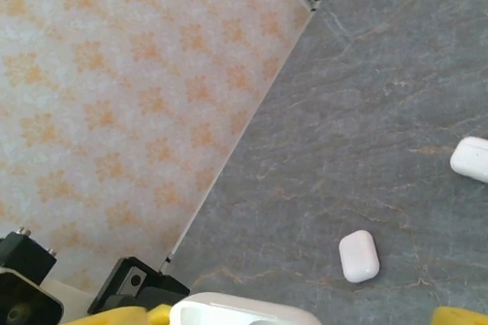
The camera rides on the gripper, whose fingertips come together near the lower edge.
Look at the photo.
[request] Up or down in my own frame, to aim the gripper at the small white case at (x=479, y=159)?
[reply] down
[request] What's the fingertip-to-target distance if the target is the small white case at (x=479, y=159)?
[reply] 37.2 centimetres
